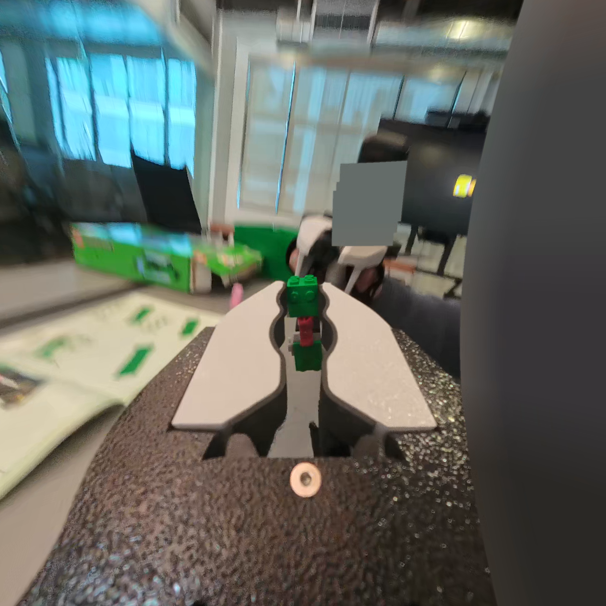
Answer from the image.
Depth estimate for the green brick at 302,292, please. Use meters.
Close to 0.129 m.
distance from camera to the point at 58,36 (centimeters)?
I'd say 363.2 cm.
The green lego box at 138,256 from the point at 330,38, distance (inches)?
That's roughly 145.7 in.
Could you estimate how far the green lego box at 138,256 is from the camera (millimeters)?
486 mm, roughly.
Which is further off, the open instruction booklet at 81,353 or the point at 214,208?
That's the point at 214,208.
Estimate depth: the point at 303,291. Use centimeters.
Its depth is about 12.9 cm.
